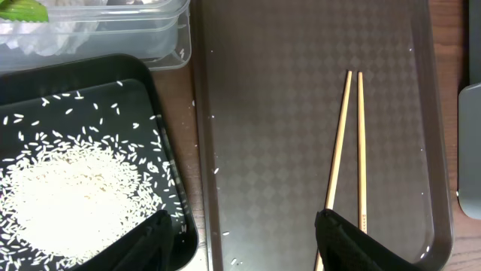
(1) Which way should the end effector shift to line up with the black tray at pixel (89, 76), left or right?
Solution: left
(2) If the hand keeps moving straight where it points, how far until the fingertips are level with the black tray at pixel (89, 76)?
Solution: 0.143 m
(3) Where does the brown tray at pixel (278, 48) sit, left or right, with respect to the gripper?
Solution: right
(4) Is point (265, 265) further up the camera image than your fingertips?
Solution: no
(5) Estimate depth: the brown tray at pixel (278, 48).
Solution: 0.274 m
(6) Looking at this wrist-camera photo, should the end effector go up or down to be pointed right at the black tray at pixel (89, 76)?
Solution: up
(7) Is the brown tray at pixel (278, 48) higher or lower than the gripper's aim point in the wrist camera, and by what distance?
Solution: up by 0.040 m
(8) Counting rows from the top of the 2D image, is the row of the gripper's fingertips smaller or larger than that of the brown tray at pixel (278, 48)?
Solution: larger
